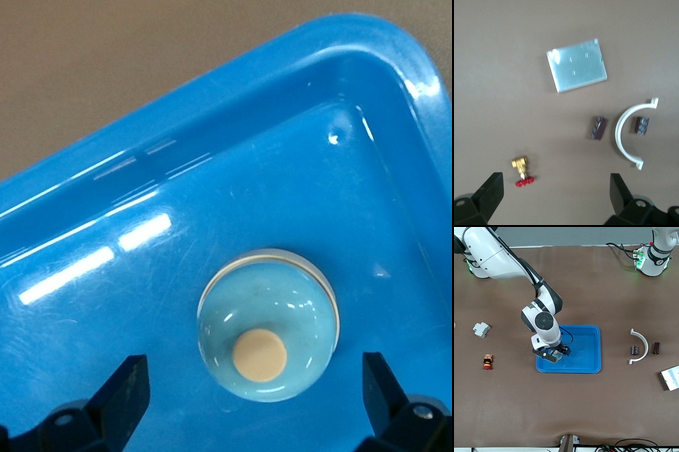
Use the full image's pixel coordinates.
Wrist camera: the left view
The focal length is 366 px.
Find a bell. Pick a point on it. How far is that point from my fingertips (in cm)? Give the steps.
Where the fingertips would meet: at (254, 360), depth ≈ 16.4 cm
Bell: at (268, 326), depth ≈ 13.6 cm
Forward = object depth - fingertip depth = 13.6 - 16.4 = -2.8 cm
Right of the fingertips ≈ 0.7 cm
Down from the fingertips ≈ -2.3 cm
Straight-line distance = √(forward² + right² + down²) = √((-2.8)² + 0.7² + (-2.3)²) = 3.7 cm
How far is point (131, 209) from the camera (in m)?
0.17
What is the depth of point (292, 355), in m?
0.14
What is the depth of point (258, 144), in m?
0.17
